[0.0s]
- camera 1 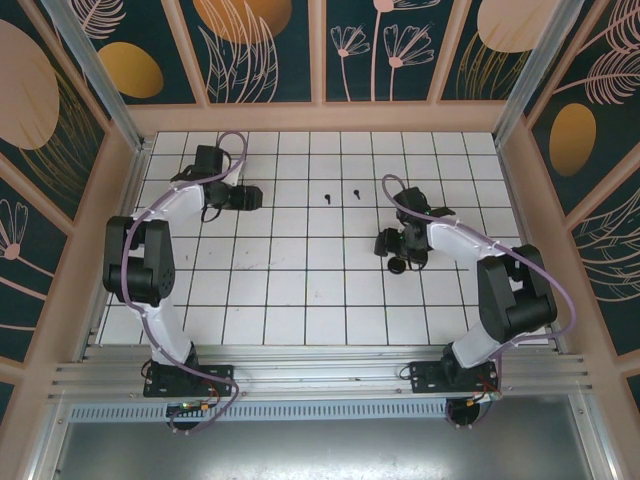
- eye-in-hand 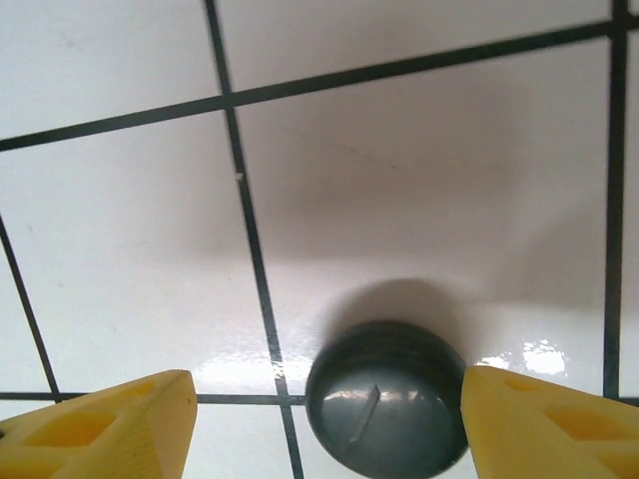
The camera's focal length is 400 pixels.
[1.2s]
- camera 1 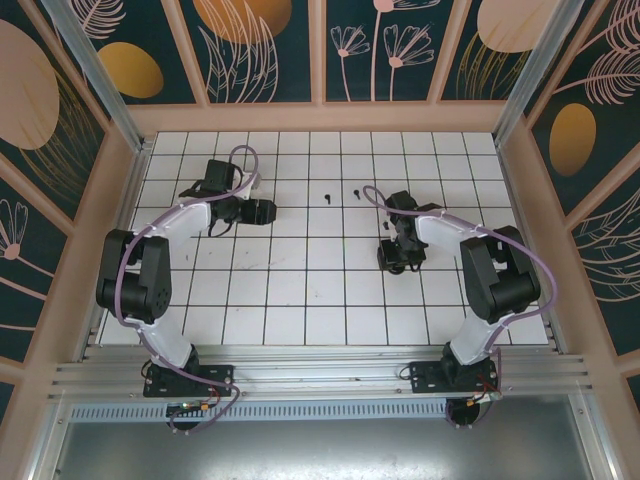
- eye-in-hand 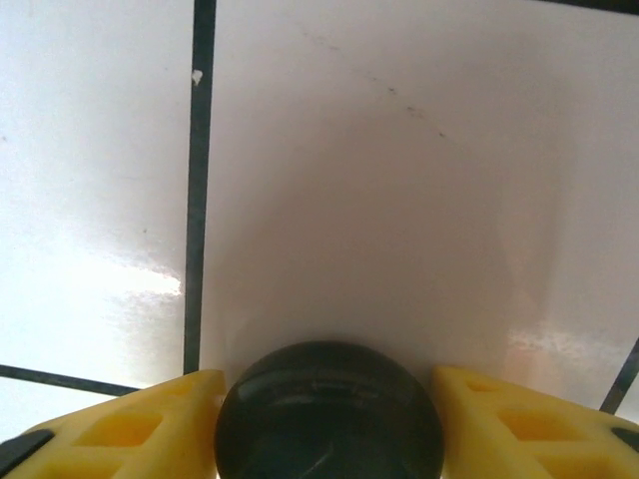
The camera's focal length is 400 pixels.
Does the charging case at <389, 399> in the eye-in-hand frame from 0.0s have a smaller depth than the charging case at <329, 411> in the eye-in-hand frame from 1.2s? no
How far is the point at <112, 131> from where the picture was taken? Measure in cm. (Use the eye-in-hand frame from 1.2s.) 7.6 cm
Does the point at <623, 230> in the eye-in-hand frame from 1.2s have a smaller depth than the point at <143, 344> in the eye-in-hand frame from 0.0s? yes
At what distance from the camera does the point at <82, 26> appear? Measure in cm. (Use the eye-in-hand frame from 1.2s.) 7.0 cm
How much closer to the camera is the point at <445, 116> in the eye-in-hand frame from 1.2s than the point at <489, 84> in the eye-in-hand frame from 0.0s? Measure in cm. 2.8 cm
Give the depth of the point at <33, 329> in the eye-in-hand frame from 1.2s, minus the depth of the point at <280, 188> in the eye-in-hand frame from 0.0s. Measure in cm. -2.3 cm
